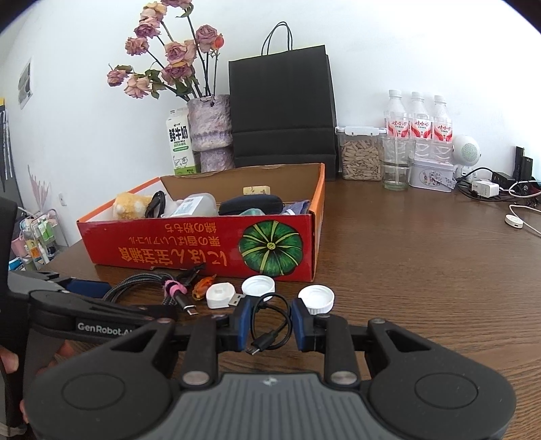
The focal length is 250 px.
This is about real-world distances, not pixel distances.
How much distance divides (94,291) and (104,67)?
1.084m

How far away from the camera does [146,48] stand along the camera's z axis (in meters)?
0.473

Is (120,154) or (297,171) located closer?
(297,171)

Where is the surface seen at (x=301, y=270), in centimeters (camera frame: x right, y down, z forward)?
(2.8, 2.4, 23.6)

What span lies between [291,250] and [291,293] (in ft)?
0.132

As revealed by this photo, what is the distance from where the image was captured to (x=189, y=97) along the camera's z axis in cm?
59.9

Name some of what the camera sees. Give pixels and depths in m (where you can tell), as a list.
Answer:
- black paper bag (282,108): 0.532 m
- short black USB cable (263,341)
- white plug (219,294): 0.225 m
- seed jar (360,156): 0.531 m
- coiled braided cable (142,284)
- red cardboard box (203,244): 0.244 m

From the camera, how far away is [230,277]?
0.854 feet

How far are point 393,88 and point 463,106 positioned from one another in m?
0.208

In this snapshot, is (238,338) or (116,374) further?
(238,338)

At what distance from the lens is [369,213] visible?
0.380 meters

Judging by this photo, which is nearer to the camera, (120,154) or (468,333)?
(468,333)

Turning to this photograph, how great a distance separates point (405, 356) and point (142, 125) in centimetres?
102.5

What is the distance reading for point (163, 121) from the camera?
0.758 metres

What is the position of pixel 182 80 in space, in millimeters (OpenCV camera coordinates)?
(-254, -468, 574)

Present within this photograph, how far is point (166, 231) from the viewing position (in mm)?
247

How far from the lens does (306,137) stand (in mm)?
545

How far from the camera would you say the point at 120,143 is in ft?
2.815
